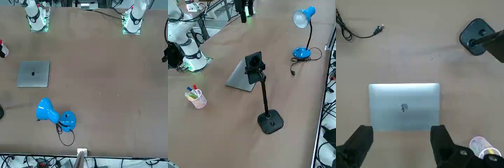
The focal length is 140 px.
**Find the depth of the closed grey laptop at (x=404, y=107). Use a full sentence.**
From the viewpoint of this photo, the closed grey laptop at (x=404, y=107) is 23.1 in away.

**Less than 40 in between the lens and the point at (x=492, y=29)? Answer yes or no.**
Yes.

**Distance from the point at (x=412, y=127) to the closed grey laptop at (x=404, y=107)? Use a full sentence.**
Measured point to point, the closed grey laptop at (x=404, y=107) and the point at (x=412, y=127) are 4.0 in apart.

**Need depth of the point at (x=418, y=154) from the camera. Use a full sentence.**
From where the picture was taken, the point at (x=418, y=154) is about 24.6 in away.

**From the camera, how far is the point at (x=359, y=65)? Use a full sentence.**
The point at (x=359, y=65) is at a depth of 22.3 in.

